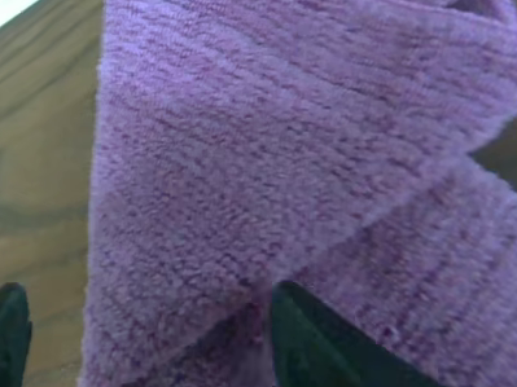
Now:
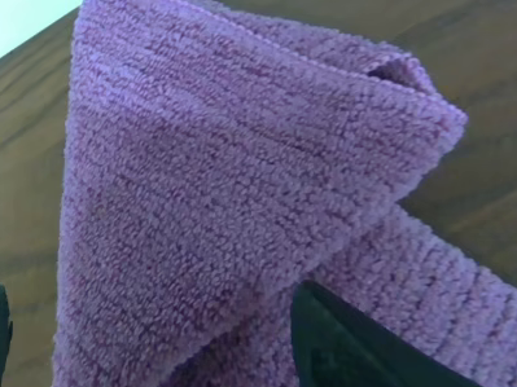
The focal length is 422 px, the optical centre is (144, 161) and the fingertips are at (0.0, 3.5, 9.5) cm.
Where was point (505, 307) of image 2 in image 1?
out of view
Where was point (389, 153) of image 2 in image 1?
[467, 95]
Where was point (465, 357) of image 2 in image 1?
out of view
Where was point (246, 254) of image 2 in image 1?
[298, 205]
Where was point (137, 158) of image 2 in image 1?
[178, 101]
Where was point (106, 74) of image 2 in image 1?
[144, 11]
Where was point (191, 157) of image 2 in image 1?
[237, 100]
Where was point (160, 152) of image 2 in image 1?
[202, 94]
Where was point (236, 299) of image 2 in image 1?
[286, 252]
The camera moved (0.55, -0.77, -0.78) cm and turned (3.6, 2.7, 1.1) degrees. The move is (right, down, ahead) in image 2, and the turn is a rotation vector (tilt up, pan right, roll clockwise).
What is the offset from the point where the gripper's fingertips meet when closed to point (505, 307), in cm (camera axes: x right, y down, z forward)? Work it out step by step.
Match in image 1: out of view, so can't triangulate
Depth ≈ 9.6 cm
Right of the camera ≈ 8.4 cm
Down from the camera ≈ 3.4 cm
Offset = (right, down, depth) − fingertips = (8.4, 3.4, 9.6) − (0.0, 3.5, 9.5) = (8.4, -0.1, 0.1) cm
Between the fingers? no
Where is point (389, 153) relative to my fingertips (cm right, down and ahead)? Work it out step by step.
Match in image 1: (467, 95)
Lens distortion: small
Corrected for the turn = (467, 95) rotated by (-3.6, -2.7, -1.1) degrees = (433, 118)
Disparity in x = 433 − 389 = 44 px
Pixels from centre = 433 − 144 = 289 px
Depth = (focal length × move right − pixels from centre × move ahead) ÷ disparity = (422 × 0.55 − 289 × (-0.78)) ÷ 44 = (232.1 − (-225.42)) ÷ 44 = 457.52 ÷ 44 = 10.4 cm
Right of the camera = (x − centre x) × depth ÷ focal length = (389 − 144) × 10.4 ÷ 422 = 6.0 cm
Down from the camera = (y − centre y) × depth ÷ focal length = (153 − 161) × 10.4 ÷ 422 = -0.2 cm
Offset = (right, down, depth) − fingertips = (6.0, -0.2, 10.4) − (0.0, 3.5, 9.5) = (6.0, -3.7, 0.9) cm
Between the fingers? no
